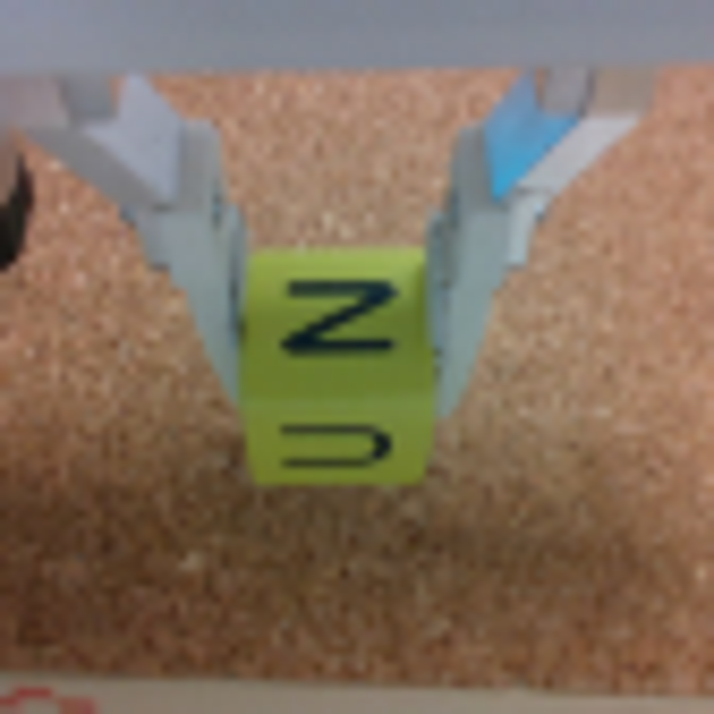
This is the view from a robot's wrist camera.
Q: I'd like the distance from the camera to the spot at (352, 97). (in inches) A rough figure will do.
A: About 12 in.
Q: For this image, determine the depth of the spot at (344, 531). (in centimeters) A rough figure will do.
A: 21 cm from the camera.
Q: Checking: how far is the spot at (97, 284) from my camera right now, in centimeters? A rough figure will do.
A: The camera is 24 cm from the spot at (97, 284).
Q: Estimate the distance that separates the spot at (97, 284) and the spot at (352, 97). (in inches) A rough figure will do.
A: Best guess: 4 in.
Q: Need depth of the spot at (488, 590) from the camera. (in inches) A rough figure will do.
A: 8 in.
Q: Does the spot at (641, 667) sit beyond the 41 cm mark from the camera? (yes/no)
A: no
